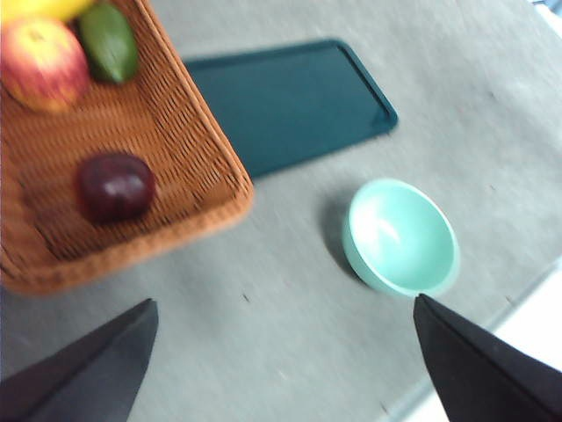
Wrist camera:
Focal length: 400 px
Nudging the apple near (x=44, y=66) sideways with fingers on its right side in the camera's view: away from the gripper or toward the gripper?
Away from the gripper.

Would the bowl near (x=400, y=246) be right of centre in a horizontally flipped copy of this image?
No.

